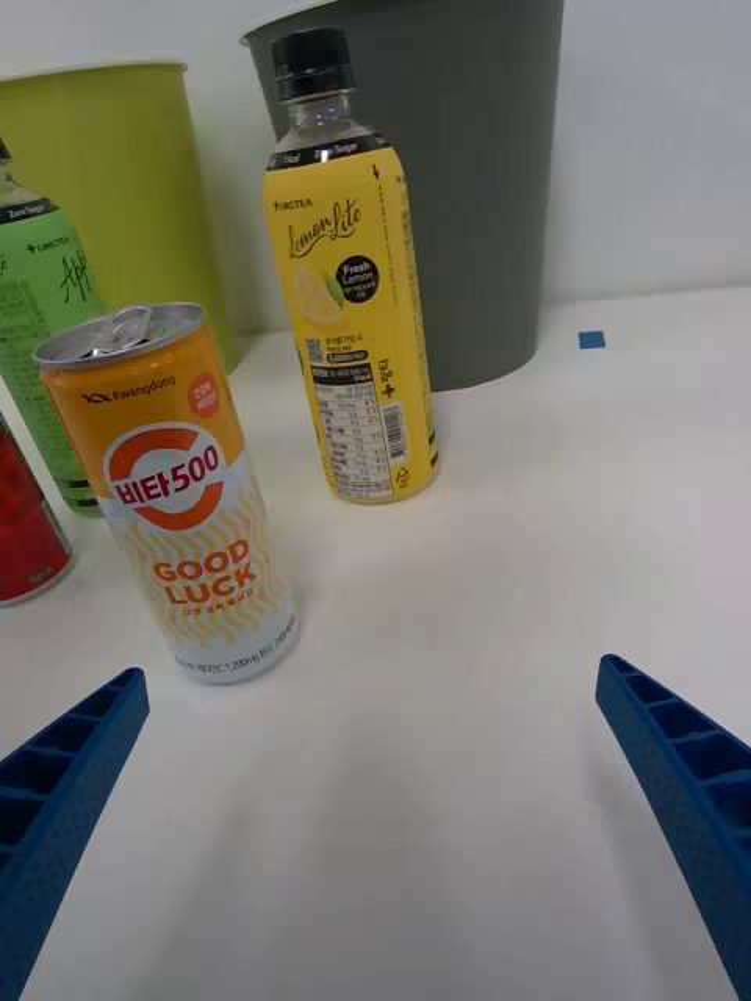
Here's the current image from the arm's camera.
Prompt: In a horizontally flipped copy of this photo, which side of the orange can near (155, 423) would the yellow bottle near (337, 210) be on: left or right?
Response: left

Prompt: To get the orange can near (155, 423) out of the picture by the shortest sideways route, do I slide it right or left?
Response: left

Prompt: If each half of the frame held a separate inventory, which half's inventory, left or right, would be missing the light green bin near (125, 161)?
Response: right

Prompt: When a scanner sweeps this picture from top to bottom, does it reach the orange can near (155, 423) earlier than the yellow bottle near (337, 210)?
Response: no

